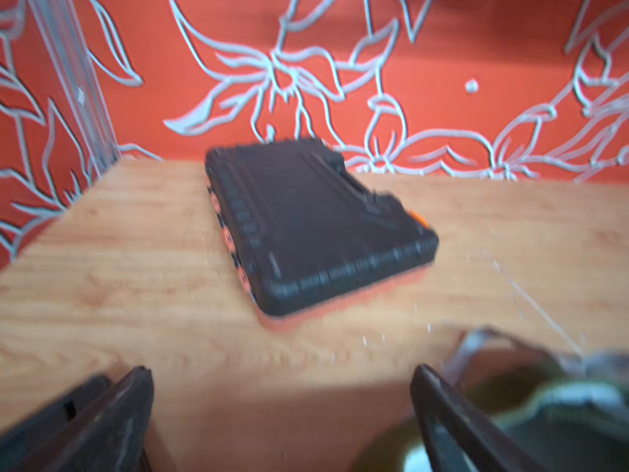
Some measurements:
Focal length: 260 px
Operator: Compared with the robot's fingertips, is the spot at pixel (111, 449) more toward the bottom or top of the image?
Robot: bottom
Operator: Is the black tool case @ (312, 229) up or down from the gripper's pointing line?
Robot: down
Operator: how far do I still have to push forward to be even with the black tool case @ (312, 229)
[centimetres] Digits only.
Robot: 16.3
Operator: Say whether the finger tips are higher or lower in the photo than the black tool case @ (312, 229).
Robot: lower
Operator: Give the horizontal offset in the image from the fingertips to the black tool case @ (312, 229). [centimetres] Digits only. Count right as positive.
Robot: 3.0
